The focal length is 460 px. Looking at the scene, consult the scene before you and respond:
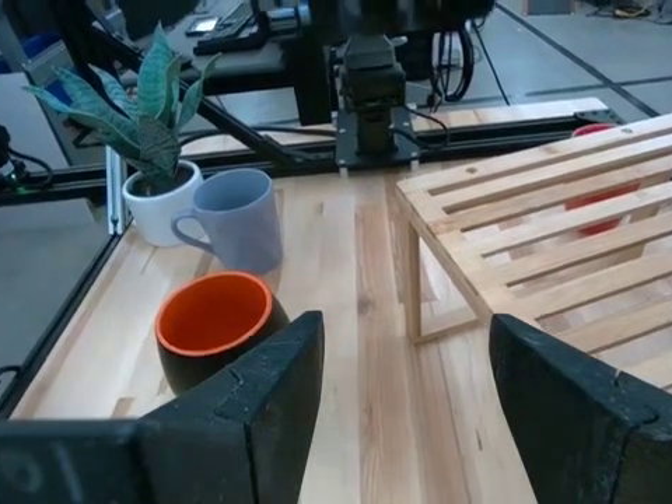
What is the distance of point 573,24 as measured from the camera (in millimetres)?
4275

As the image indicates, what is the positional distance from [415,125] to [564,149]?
506 millimetres

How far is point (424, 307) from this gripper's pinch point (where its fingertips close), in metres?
0.383

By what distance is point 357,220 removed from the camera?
63.2 cm

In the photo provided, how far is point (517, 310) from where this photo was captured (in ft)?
0.756

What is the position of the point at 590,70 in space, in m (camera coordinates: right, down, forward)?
(1.901, -1.358, 3.255)

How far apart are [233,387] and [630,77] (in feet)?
12.757

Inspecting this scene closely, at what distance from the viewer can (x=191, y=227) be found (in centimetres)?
60.9

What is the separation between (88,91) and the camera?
1.924ft

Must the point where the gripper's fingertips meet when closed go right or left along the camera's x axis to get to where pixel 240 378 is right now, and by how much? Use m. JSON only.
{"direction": "left", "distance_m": 0.034}

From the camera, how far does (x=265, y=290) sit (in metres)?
0.369

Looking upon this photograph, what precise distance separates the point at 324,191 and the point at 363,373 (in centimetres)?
35.6

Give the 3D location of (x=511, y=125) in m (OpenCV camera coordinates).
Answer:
(0.306, -0.220, 0.768)

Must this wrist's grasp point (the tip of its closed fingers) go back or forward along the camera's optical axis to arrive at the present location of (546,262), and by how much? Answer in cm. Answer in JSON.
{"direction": "forward", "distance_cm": 14.7}

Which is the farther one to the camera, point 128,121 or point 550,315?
point 128,121

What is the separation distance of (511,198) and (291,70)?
0.901 metres

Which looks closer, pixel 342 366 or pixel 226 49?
pixel 342 366

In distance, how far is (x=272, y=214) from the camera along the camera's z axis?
0.538 meters

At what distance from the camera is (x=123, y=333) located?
1.711 feet

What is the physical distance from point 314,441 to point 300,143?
564 mm

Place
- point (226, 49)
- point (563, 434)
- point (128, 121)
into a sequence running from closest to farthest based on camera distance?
point (563, 434)
point (128, 121)
point (226, 49)

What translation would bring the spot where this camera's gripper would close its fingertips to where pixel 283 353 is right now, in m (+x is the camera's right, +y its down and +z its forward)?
(-0.028, -0.001, -0.026)

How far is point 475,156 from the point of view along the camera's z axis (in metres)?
0.735

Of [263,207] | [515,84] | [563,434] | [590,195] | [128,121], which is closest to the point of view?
[563,434]

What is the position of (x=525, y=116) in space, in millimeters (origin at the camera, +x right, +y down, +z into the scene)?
(347, -247, 805)

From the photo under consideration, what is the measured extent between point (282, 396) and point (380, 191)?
63.2 cm

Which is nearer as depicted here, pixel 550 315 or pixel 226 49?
pixel 550 315
